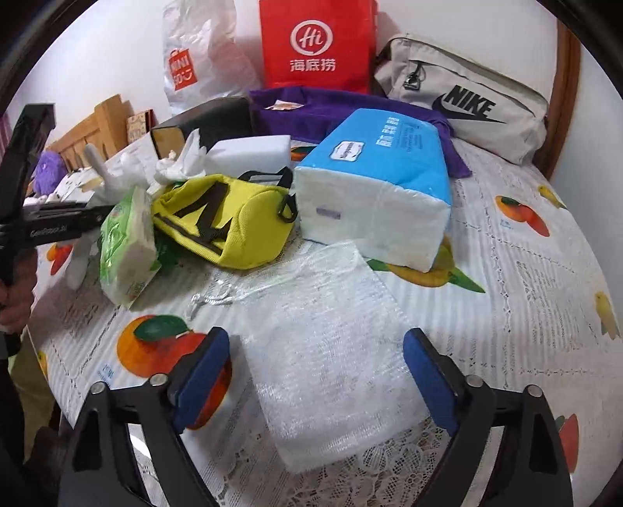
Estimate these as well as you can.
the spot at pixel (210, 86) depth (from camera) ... 14.5 inches
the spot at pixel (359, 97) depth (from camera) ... 14.5 inches
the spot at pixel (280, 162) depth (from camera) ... 7.8 inches
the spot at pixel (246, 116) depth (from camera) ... 10.4 inches
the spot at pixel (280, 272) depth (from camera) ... 5.6 inches
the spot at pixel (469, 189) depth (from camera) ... 8.4 inches
